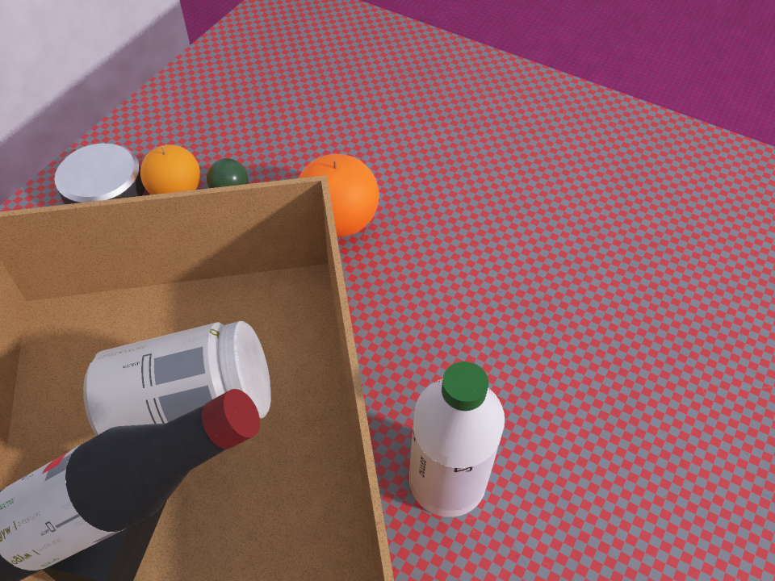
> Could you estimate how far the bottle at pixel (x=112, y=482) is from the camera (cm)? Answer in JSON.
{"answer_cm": 45.0}
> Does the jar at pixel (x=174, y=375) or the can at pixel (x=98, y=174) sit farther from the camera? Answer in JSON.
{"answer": "can"}
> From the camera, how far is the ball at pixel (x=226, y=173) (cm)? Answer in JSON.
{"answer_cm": 78.5}
